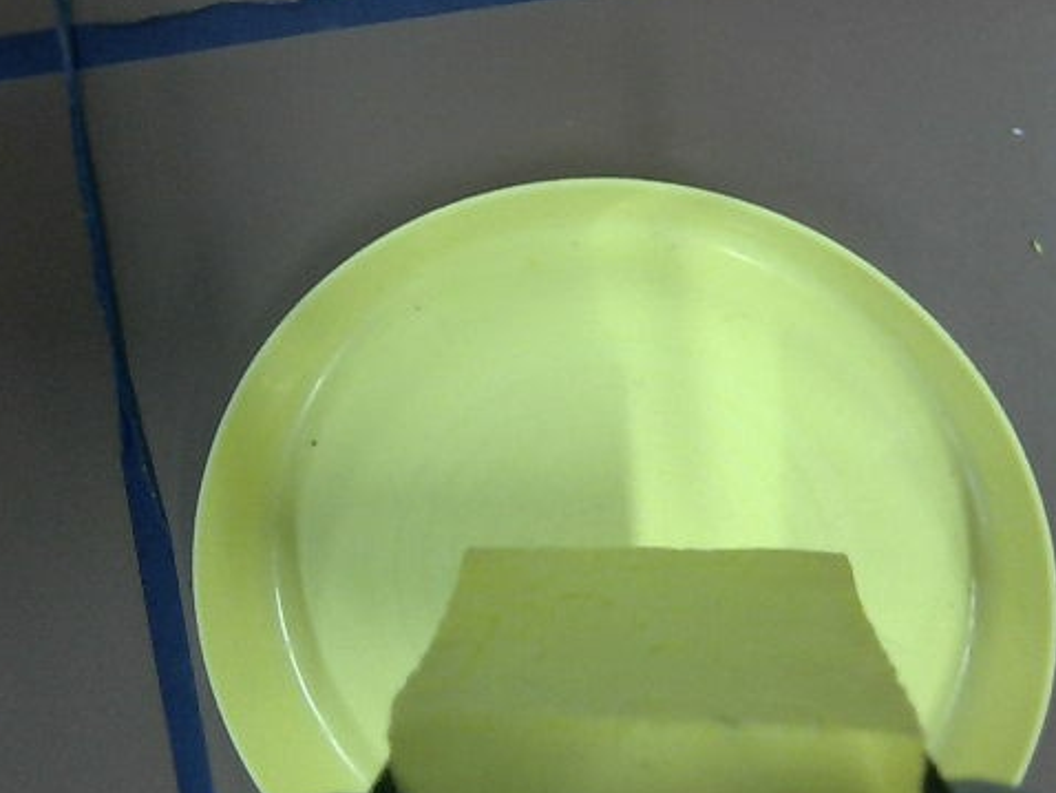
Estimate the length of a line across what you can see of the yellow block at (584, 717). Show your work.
Real span ≈ 6.3 cm
Endpoints: (392, 717), (915, 717)
Span in pixels = 915 − 392 = 523 px
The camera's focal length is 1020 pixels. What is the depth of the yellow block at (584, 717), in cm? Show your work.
Distance from the camera = focal length × real span ÷ span in pixels = 1020 × 6.3 ÷ 523 = 12.3 cm
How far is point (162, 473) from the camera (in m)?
0.266
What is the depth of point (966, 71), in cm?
22.3
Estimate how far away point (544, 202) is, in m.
0.232
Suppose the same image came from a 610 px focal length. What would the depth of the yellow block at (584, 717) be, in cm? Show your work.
Distance from the camera = focal length × real span ÷ span in pixels = 610 × 6.3 ÷ 523 = 7.3 cm
